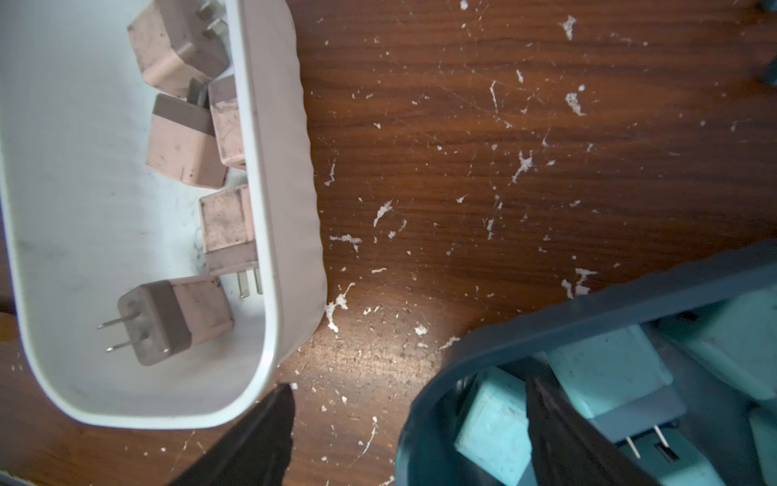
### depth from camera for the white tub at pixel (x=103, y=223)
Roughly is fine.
About 18 cm

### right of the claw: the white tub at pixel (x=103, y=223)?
No

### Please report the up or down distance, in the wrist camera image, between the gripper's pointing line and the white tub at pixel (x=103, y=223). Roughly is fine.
Up 2 cm

